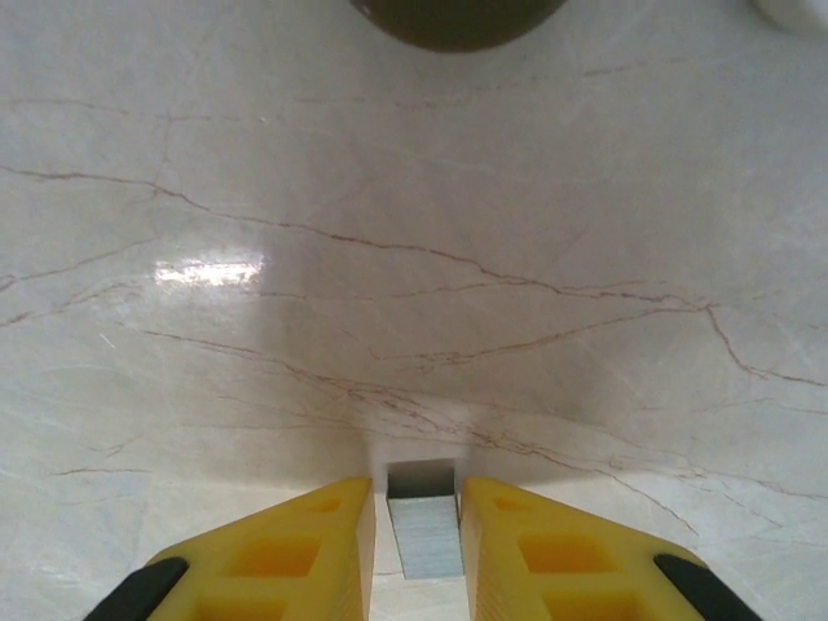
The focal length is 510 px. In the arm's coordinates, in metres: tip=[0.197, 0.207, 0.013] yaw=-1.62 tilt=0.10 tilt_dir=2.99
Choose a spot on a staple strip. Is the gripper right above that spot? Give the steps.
Staple strip: pixel (424, 528)
Where the gripper would land: (416, 497)
Offset right in the image ≈ 0.001 m
Offset up in the image ≈ -0.009 m
Image right, in the arm's axes = (cos(yaw), sin(yaw)) = (cos(-1.62), sin(-1.62)) = (-0.049, -0.999)
Image up, in the arm's axes = (-sin(yaw), cos(yaw)) = (0.999, -0.049)
Move = offset right × image right + offset up × image up = 0.001 × (-0.049, -0.999) + (-0.009) × (0.999, -0.049) = (-0.009, -0.001) m
Target = tip + move = (0.197, 0.207) + (-0.009, -0.001) = (0.188, 0.206) m
Distance to move = √((-0.009)² + (-0.001)²) = 0.009 m
Lined up (within 0.02 m)? 0.009 < 0.02, so yes
